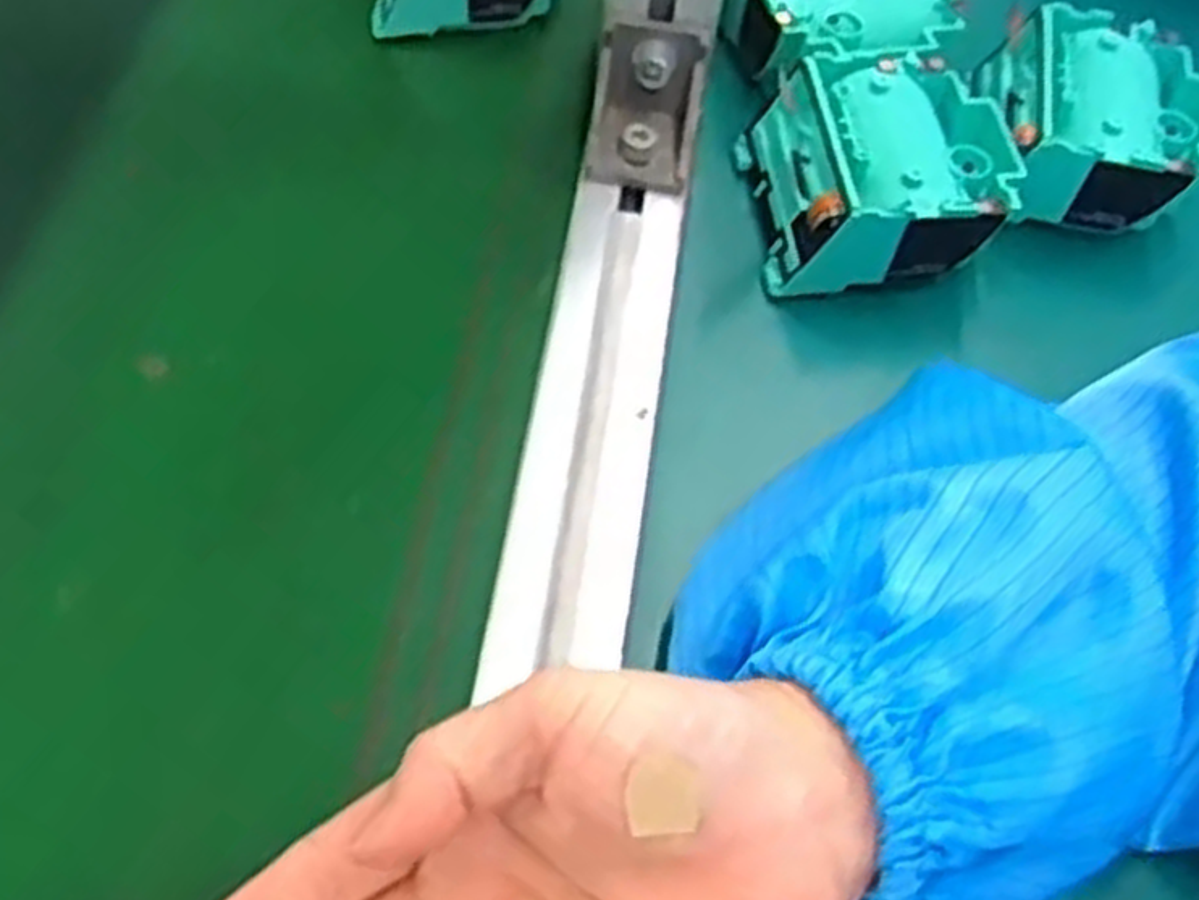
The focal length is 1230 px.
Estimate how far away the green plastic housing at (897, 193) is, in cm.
40.9
